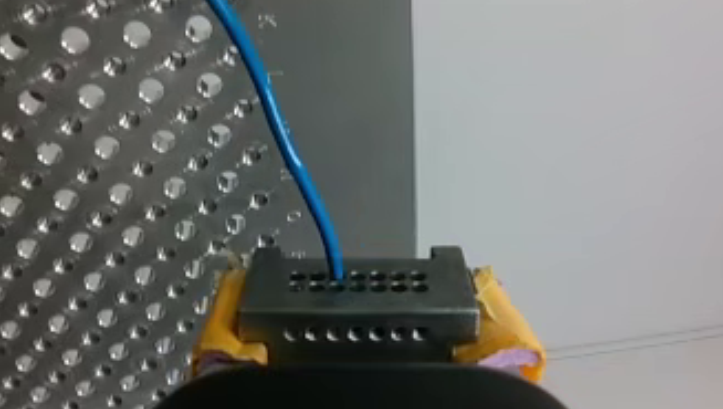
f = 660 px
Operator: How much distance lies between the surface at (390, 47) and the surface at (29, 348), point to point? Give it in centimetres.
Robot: 19.8
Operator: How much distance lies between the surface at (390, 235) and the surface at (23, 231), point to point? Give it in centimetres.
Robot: 14.3
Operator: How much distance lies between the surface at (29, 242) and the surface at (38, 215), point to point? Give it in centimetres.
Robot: 1.4
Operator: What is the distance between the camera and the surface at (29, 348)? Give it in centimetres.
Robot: 28.3
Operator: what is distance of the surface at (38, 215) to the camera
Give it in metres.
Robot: 0.249
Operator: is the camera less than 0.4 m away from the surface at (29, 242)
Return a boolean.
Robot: True
